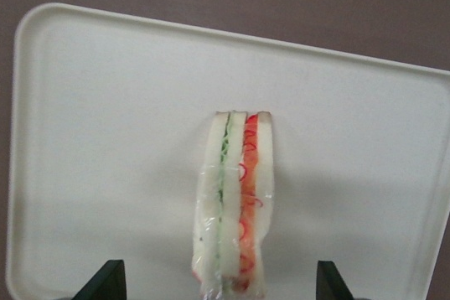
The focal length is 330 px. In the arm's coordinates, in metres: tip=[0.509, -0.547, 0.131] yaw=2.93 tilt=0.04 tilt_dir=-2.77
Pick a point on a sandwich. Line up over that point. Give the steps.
Sandwich: pixel (233, 208)
Going straight down, the gripper lands at: (226, 229)
Offset right in the image ≈ 0.004 m
Offset up in the image ≈ 0.013 m
Image right, in the arm's axes = (cos(yaw), sin(yaw)) = (cos(2.93), sin(2.93)) = (-0.978, 0.210)
Image up, in the arm's axes = (-sin(yaw), cos(yaw)) = (-0.210, -0.978)
Move = offset right × image right + offset up × image up = 0.004 × (-0.978, 0.210) + 0.013 × (-0.210, -0.978) = (-0.007, -0.012) m
Goal = tip + move = (0.509, -0.547) + (-0.007, -0.012) = (0.502, -0.559) m
Distance to move = √((-0.007)² + (-0.012)²) = 0.014 m
Lined up before moving (within 0.02 m)? 0.014 < 0.02, so yes
